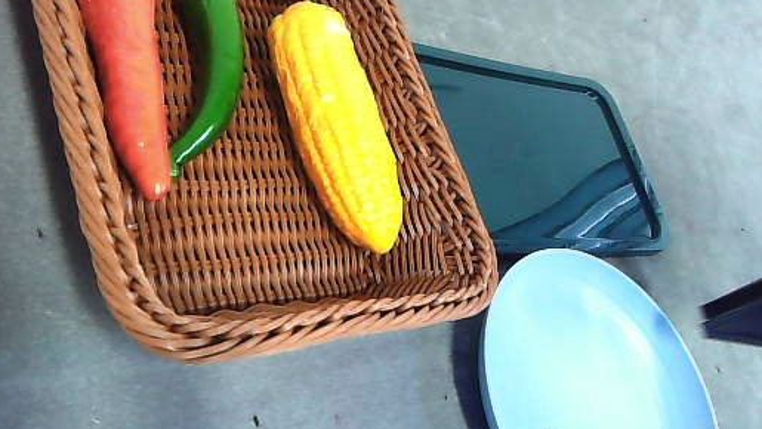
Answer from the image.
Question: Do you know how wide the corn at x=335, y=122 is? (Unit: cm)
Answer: 5 cm

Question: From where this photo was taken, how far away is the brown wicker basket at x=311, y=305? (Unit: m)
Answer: 0.30 m

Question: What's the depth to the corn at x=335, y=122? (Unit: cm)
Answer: 34 cm

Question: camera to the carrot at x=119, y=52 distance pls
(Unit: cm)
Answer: 30 cm

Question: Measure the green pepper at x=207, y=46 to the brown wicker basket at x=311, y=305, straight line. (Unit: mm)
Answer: 150 mm

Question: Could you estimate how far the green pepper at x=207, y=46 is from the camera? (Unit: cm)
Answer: 34 cm

